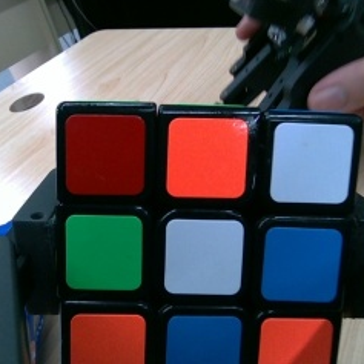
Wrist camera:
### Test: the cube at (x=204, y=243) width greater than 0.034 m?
No

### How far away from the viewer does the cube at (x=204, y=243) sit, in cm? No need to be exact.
I'd estimate 7 cm.

